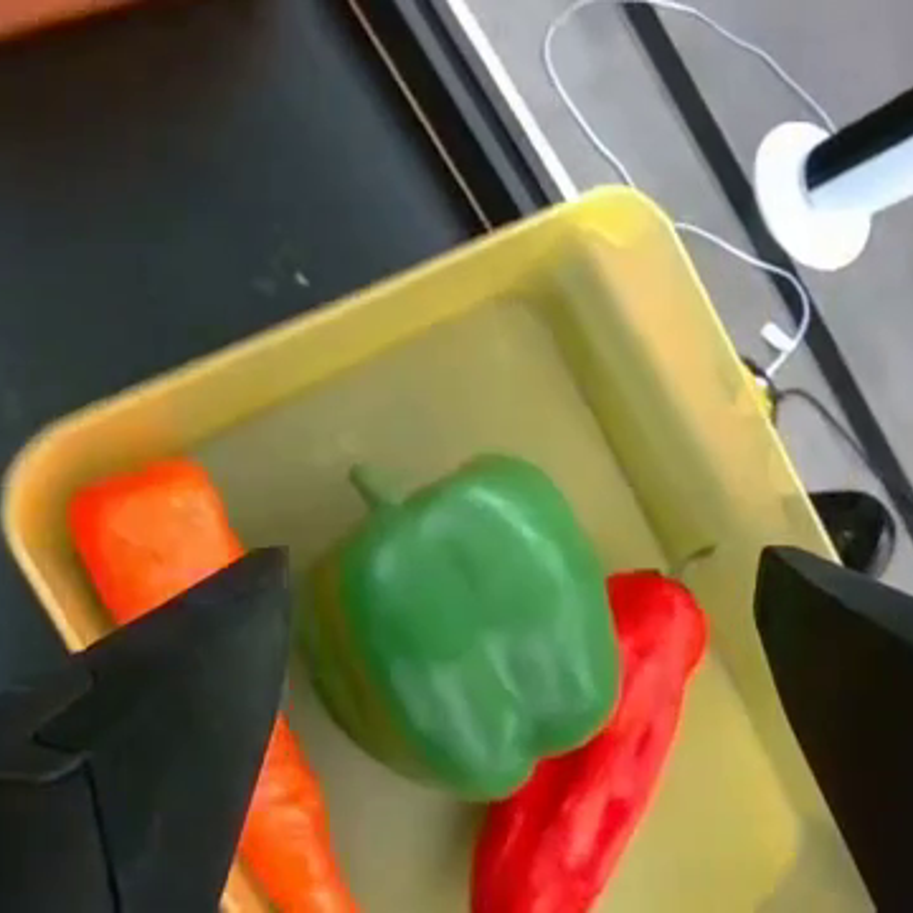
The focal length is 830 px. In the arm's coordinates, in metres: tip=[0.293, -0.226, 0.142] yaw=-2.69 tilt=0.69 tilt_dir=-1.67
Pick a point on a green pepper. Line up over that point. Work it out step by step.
Green pepper: pixel (460, 622)
Spot straight below the gripper: (362, 609)
Error right in the image: about 0.021 m
Error up in the image: about -0.002 m
Image right, in the arm's axes = (cos(yaw), sin(yaw)) = (cos(-2.69), sin(-2.69)) = (-0.900, -0.436)
Image up, in the arm's axes = (-sin(yaw), cos(yaw)) = (0.436, -0.900)
Move = error right * image right + error up * image up = 0.021 * (-0.900, -0.436) + (-0.002) * (0.436, -0.900) = (-0.020, -0.007) m
Target = tip + move = (0.293, -0.226) + (-0.020, -0.007) = (0.273, -0.233) m
Length of the move = sqrt((-0.020)^2 + (-0.007)^2) = 0.021 m
Lined up before the move (within 0.02 m)? 0.021 >= 0.02, so no
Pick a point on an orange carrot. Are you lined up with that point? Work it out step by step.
Orange carrot: pixel (155, 549)
Spot straight below the gripper: (362, 609)
Error right in the image: about -0.044 m
Error up in the image: about 0.014 m
Image right, in the arm's axes = (cos(yaw), sin(yaw)) = (cos(-2.69), sin(-2.69)) = (-0.900, -0.436)
Image up, in the arm's axes = (-sin(yaw), cos(yaw)) = (0.436, -0.900)
Move = error right * image right + error up * image up = -0.044 * (-0.900, -0.436) + 0.014 * (0.436, -0.900) = (0.046, 0.007) m
Target = tip + move = (0.293, -0.226) + (0.046, 0.007) = (0.339, -0.219) m
Length of the move = sqrt(0.046^2 + 0.007^2) = 0.047 m
Lined up (within 0.02 m)? 0.047 >= 0.02, so no
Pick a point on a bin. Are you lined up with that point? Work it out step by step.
Bin: pixel (678, 280)
Spot straight below the gripper: (362, 609)
Error right in the image: about 0.091 m
Error up in the image: about 0.095 m
Image right, in the arm's axes = (cos(yaw), sin(yaw)) = (cos(-2.69), sin(-2.69)) = (-0.900, -0.436)
Image up, in the arm's axes = (-sin(yaw), cos(yaw)) = (0.436, -0.900)
Move = error right * image right + error up * image up = 0.091 * (-0.900, -0.436) + 0.095 * (0.436, -0.900) = (-0.040, -0.125) m
Target = tip + move = (0.293, -0.226) + (-0.040, -0.125) = (0.253, -0.351) m
Length of the move = sqrt((-0.040)^2 + (-0.125)^2) = 0.131 m
Lined up (within 0.02 m)? 0.131 >= 0.02, so no
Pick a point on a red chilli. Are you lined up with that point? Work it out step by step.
Red chilli: pixel (615, 767)
Spot straight below the gripper: (362, 609)
Error right in the image: about 0.086 m
Error up in the image: about -0.043 m
Image right, in the arm's axes = (cos(yaw), sin(yaw)) = (cos(-2.69), sin(-2.69)) = (-0.900, -0.436)
Image up, in the arm's axes = (-sin(yaw), cos(yaw)) = (0.436, -0.900)
Move = error right * image right + error up * image up = 0.086 * (-0.900, -0.436) + (-0.043) * (0.436, -0.900) = (-0.096, 0.001) m
Target = tip + move = (0.293, -0.226) + (-0.096, 0.001) = (0.197, -0.225) m
Length of the move = sqrt((-0.096)^2 + 0.001^2) = 0.096 m
Lined up (within 0.02 m)? 0.096 >= 0.02, so no
